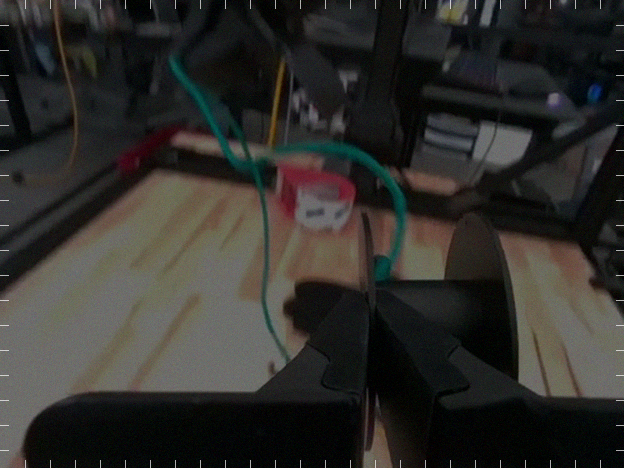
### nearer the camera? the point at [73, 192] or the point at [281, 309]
the point at [281, 309]

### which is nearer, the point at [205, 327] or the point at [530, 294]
the point at [205, 327]

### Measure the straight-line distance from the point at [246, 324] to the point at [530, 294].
about 37.2 cm

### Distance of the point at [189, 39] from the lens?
about 28.7 cm

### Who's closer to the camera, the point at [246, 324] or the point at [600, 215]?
the point at [246, 324]

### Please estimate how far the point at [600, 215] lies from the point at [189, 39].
about 64.2 cm

